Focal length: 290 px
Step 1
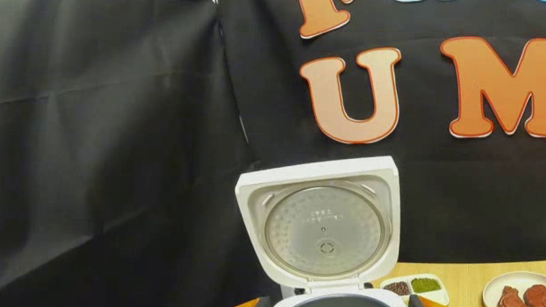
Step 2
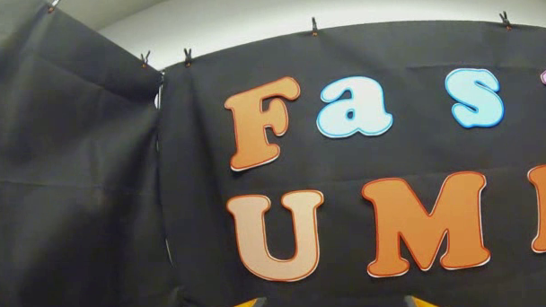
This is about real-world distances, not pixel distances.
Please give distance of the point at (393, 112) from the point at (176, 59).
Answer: about 124.3cm
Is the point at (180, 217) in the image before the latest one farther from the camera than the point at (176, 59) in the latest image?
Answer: nope
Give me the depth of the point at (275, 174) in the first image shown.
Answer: about 41.7cm
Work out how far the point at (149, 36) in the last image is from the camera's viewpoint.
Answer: about 183.0cm
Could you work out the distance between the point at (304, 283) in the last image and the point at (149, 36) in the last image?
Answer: about 205.9cm
